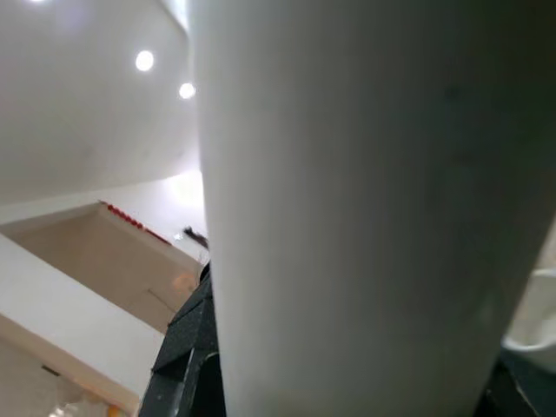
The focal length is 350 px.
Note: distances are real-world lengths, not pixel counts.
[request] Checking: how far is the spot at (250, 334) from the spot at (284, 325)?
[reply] 0.7 cm
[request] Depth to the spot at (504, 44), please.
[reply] 3.8 cm
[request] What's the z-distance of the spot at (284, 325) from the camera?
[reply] 5.2 cm
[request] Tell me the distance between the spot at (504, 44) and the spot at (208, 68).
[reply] 3.6 cm
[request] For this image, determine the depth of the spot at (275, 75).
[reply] 4.2 cm
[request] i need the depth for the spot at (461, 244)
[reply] 4.6 cm
